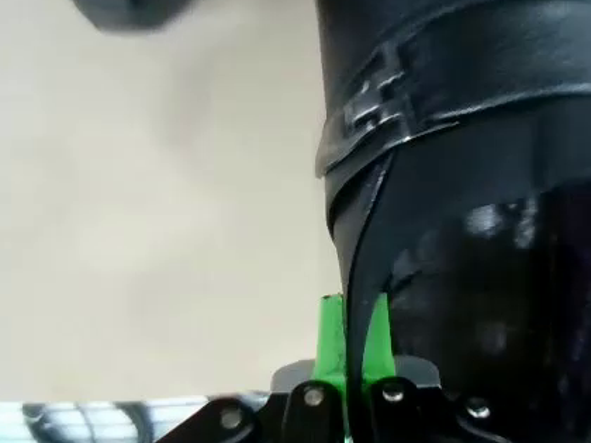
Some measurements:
Input: Tell me the distance from the camera to the spot at 183,17. [centimetres]
Output: 29.4 centimeters
Input: Between the spot at 389,232 and the spot at 256,76, what's the distance? [centimetres]
Output: 22.7 centimeters
Input: Depth estimate for the spot at 279,326, please. [centimetres]
Output: 36.8 centimeters
Input: How far away does the spot at 114,213 sit from the point where this was shot? [centimetres]
Output: 34.5 centimeters
Input: Which one is deeper in the image, the spot at 256,76 or the spot at 45,284?
Output: The spot at 45,284
Input: If I drew a straight line from the spot at 45,284 to the spot at 114,213, how long would it be? [centimetres]
Output: 9.4 centimeters
